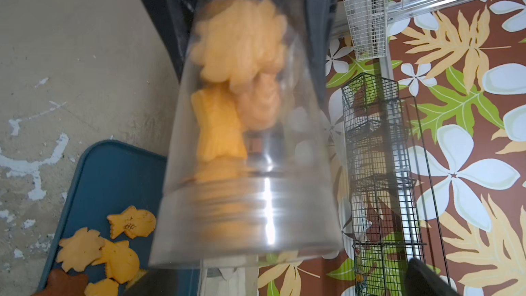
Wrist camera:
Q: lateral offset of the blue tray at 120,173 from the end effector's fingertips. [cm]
23.7 cm to the left to line up with the blue tray at 120,173.
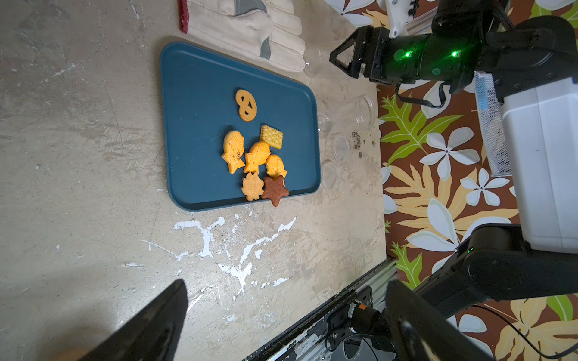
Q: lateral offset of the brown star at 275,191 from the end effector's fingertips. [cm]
2.0 cm to the left to line up with the brown star at 275,191.
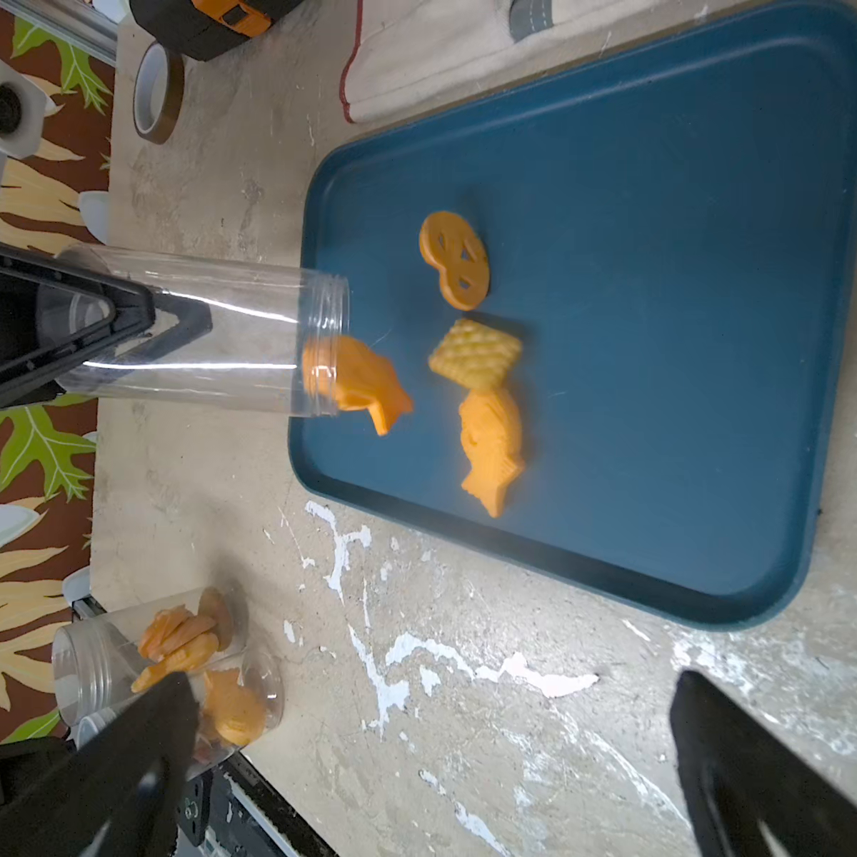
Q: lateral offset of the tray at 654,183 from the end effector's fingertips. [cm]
9.6 cm to the right to line up with the tray at 654,183.
